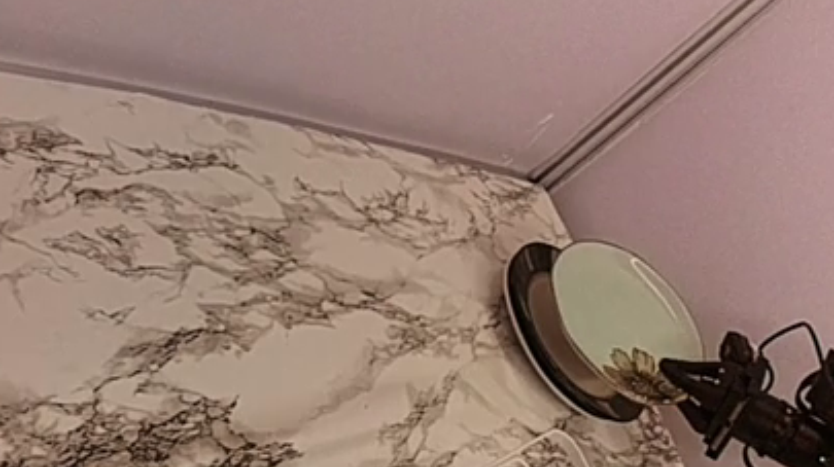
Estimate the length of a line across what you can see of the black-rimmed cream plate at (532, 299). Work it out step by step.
Actual size ≈ 19.2 cm
Edge pixels: (515, 253), (603, 416)
Size in the image = √((603 − 515)² + (416 − 253)²) = 185 px
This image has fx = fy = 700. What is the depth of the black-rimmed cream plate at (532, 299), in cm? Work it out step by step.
Distance from the camera = focal length × actual size / size in the image = 700 × 19.2 / 185 = 72.6 cm
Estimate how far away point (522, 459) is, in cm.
59.7
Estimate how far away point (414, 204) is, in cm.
72.1
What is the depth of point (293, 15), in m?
0.573
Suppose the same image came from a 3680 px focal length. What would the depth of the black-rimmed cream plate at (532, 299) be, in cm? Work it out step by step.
Distance from the camera = focal length × actual size / size in the image = 3680 × 19.2 / 185 = 381.9 cm
